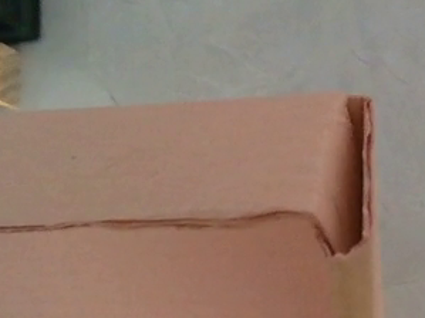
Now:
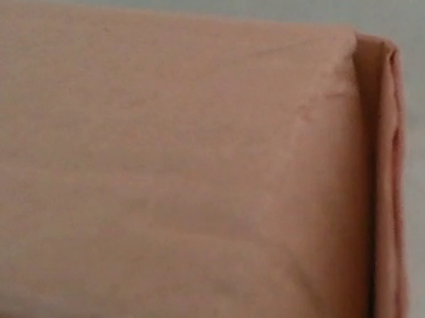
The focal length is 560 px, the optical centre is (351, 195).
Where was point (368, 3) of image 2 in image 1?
out of view
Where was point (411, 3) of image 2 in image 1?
out of view
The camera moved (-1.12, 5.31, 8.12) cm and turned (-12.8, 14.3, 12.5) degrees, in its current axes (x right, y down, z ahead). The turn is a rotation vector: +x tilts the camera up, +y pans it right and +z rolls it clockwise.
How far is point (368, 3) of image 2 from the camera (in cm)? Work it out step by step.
Match in image 1: out of view, so can't triangulate
Estimated depth ≈ 18.1 cm
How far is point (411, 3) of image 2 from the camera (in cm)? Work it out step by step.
Match in image 1: out of view, so can't triangulate
Estimated depth ≈ 18.3 cm
